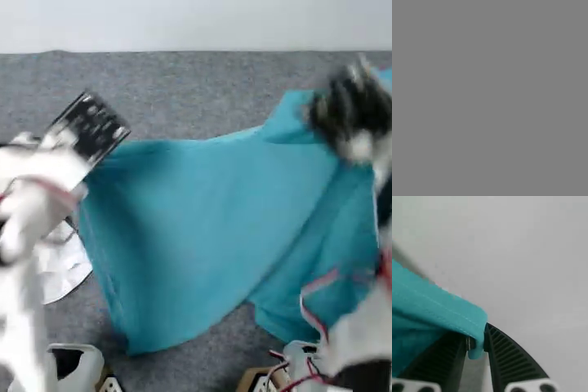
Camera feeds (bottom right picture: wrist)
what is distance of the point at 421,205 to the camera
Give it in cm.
44.3cm.
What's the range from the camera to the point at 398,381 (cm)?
7.1cm or so.
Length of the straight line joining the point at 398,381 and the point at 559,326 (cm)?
Close to 61.1cm.
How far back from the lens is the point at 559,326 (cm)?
Roughly 61.6cm from the viewpoint.
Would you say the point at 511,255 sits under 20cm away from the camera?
no
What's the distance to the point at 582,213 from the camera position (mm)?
Close to 409mm.
